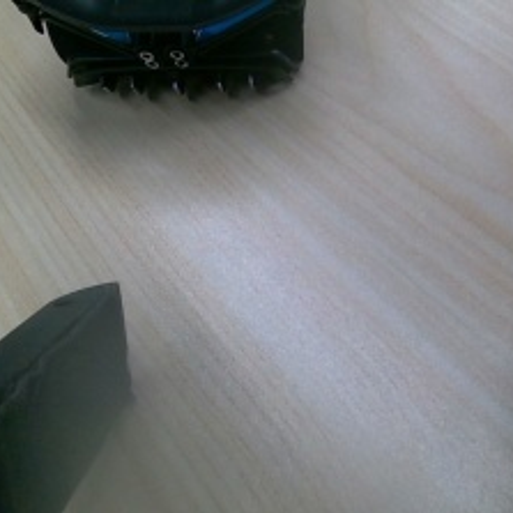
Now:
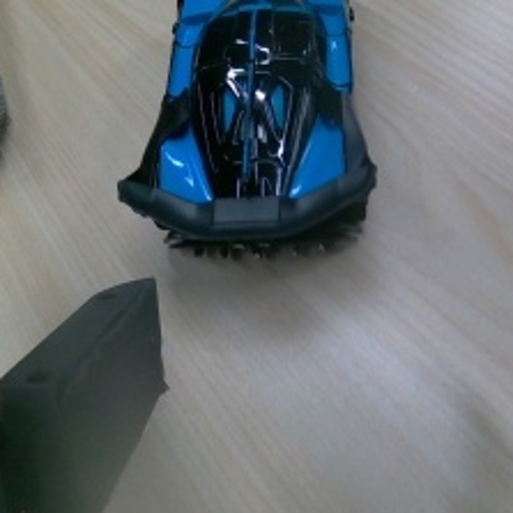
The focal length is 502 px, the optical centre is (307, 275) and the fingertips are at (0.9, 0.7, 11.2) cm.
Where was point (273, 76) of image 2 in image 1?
out of view
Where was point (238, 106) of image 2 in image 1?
out of view
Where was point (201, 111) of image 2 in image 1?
out of view
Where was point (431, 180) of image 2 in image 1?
[379, 28]
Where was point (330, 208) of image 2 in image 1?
[255, 3]
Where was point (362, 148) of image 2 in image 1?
out of view
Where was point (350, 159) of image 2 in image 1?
out of view
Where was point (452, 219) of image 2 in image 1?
[400, 66]
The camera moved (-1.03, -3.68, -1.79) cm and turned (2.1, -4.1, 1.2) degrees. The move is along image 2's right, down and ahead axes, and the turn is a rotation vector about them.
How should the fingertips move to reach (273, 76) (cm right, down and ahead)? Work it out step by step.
Same point in image 1: out of view, so can't triangulate
Depth by eye ≈ 15.3 cm
Right of the camera = (x − centre x) × depth / focal length = (273 − 307) × 15.3 / 502 = -1.0 cm
Down from the camera = (y − centre y) × depth / focal length = (76 − 275) × 15.3 / 502 = -6.1 cm
From the fingertips = (right, down, depth) − fingertips = (-1.0, -6.1, 15.3) − (0.9, 0.7, 11.2) = (-1.9, -6.8, 4.1) cm
Between the fingers? no
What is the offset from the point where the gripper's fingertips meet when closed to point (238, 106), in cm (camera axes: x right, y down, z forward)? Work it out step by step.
Same point in image 1: out of view, so can't triangulate
Depth by eye ≈ 14.9 cm
Right of the camera = (x − centre x) × depth / focal length = (238 − 307) × 14.9 / 502 = -2.0 cm
Down from the camera = (y − centre y) × depth / focal length = (106 − 275) × 14.9 / 502 = -5.0 cm
From the fingertips = (right, down, depth) − fingertips = (-2.0, -5.0, 14.9) − (0.9, 0.7, 11.2) = (-2.9, -5.7, 3.7) cm
Between the fingers? no
